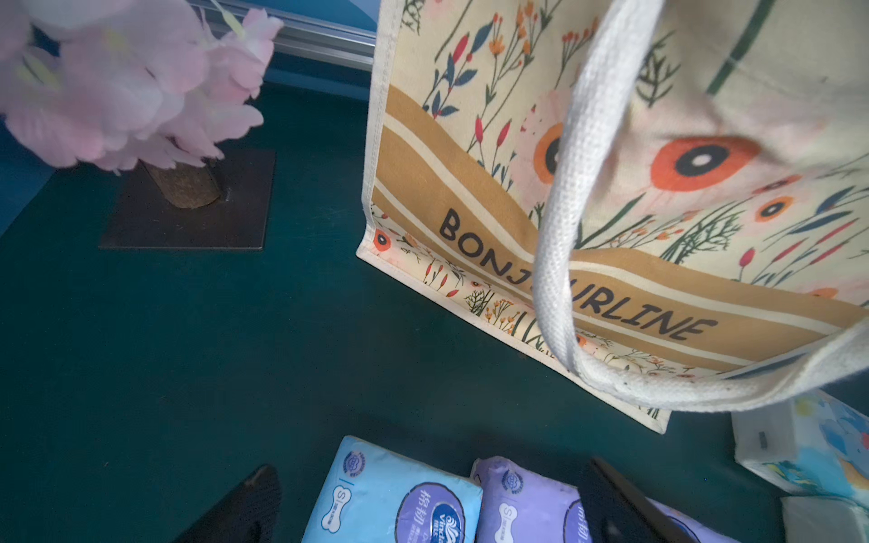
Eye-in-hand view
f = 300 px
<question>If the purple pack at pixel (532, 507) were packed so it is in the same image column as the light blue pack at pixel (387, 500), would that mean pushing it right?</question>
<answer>no</answer>
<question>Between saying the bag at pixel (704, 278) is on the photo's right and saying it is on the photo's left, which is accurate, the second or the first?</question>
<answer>the first</answer>
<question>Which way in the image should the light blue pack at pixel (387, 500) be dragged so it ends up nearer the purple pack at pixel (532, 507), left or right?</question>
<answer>right</answer>
